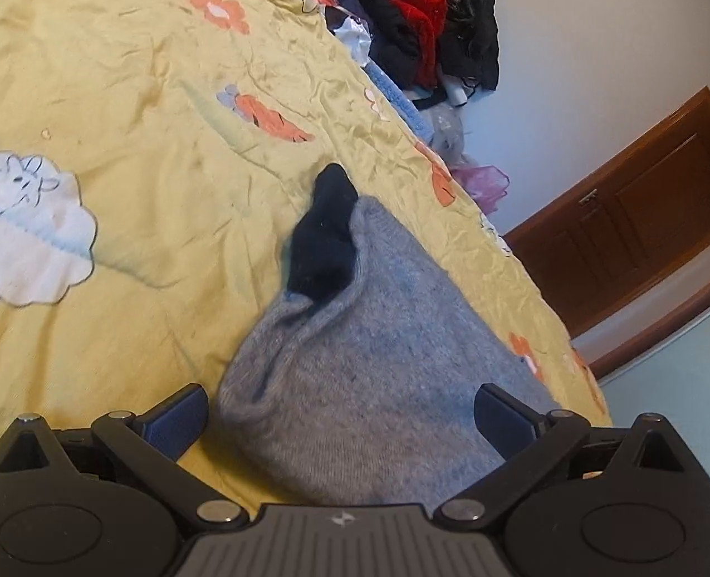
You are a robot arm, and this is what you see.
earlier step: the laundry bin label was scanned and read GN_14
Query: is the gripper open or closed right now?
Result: it's open
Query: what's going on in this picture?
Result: a gripper is over a yellow patterned bedspread with a grey knitted item and something black on it, with a pile of clothes and a brown door in the background.
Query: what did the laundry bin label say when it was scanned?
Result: the label read GN_14.
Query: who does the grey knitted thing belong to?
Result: can't tell from a photo
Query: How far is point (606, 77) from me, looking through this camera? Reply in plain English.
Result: The camera depth at point (606, 77) is 188.4 centimetres.
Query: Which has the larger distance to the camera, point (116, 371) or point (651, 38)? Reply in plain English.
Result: Depth comparison of point (116, 371) and point (651, 38): the farther is point (651, 38).
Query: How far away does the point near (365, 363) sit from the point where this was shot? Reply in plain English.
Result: From the viewpoint of this photo, the point near (365, 363) is 21.6 centimetres away.
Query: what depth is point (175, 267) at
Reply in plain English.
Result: From where the picture was taken, point (175, 267) is about 16.2 centimetres away.
